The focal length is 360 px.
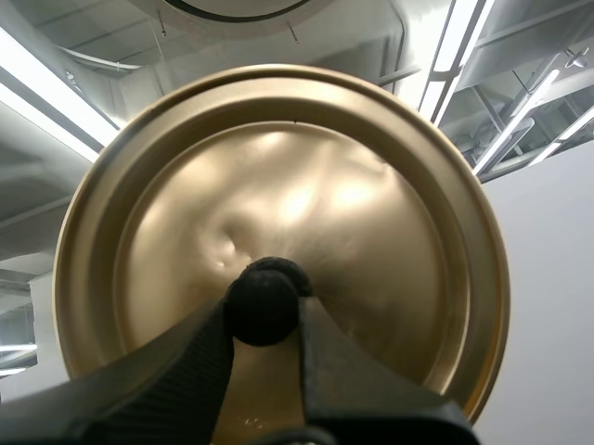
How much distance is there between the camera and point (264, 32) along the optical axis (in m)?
1.45

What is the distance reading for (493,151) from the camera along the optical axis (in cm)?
404.5

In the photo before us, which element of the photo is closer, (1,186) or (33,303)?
(1,186)

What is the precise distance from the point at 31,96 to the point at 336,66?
145.1cm

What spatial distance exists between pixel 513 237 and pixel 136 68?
2.27 meters

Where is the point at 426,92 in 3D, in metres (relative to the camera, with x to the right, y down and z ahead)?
(0.752, -0.795, 2.200)

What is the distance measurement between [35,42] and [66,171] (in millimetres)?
689

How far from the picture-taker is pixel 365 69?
208.8 cm

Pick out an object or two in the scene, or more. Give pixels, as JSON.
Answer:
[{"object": "golden lid", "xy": [371, 241]}]

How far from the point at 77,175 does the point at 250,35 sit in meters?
1.44

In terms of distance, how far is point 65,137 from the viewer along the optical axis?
169.5 cm

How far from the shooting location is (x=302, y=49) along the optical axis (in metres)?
1.85

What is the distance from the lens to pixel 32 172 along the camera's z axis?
2.02 meters

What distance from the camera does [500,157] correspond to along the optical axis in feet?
14.16

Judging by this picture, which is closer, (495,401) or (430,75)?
(495,401)

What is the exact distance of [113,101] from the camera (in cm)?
208.5

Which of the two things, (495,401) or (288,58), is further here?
(288,58)

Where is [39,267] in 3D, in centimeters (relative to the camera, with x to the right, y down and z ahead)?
(-274.6, 47.6, 371.2)
